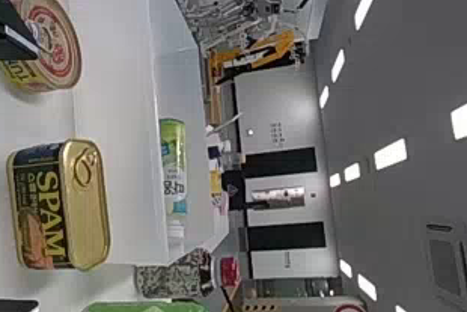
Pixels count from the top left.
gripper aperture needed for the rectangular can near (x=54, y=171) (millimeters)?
Approx. 73 mm
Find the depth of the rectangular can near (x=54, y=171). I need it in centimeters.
Approx. 24.0 cm
